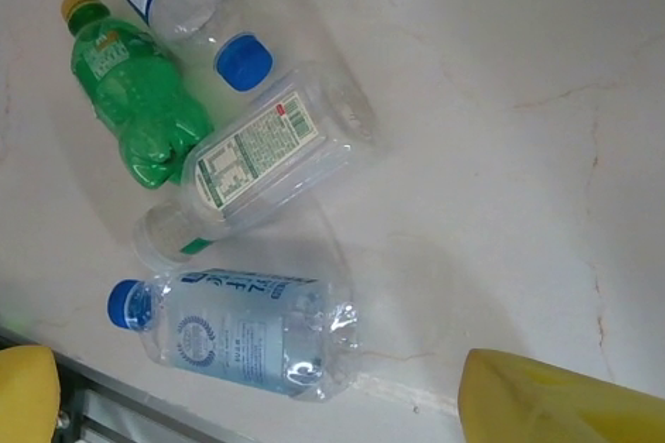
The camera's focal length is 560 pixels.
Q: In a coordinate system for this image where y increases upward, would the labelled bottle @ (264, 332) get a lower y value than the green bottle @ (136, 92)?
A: Yes.
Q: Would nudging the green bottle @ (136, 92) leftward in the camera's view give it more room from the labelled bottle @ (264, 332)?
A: Yes.
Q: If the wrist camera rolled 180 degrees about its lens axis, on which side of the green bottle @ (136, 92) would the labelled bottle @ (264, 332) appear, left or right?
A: Left.
